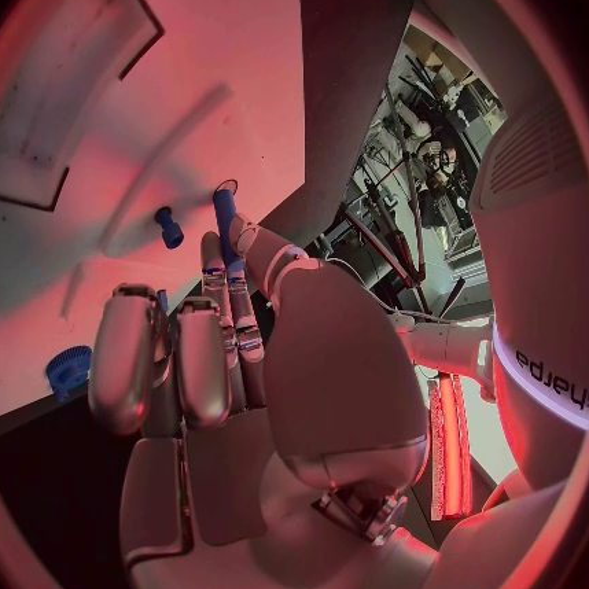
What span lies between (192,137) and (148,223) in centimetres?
5.4

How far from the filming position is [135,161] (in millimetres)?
62

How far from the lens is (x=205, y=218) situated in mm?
141

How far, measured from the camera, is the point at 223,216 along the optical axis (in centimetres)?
12.2

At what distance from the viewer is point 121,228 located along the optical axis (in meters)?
0.08

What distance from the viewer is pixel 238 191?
0.15 metres

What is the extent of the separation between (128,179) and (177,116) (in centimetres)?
3.7

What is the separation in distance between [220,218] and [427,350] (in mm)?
465

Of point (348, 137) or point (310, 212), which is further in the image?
point (310, 212)

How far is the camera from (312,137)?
0.16 meters

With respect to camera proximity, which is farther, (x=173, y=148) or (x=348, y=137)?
(x=348, y=137)

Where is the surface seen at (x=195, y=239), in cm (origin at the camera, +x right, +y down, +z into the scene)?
(-9.1, -4.1, 15.3)

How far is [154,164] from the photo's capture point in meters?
0.07

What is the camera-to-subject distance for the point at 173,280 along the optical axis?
0.18m

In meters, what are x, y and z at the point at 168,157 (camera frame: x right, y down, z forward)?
(-0.067, -0.061, 0.075)

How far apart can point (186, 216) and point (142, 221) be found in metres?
0.04

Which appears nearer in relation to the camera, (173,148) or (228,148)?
(173,148)
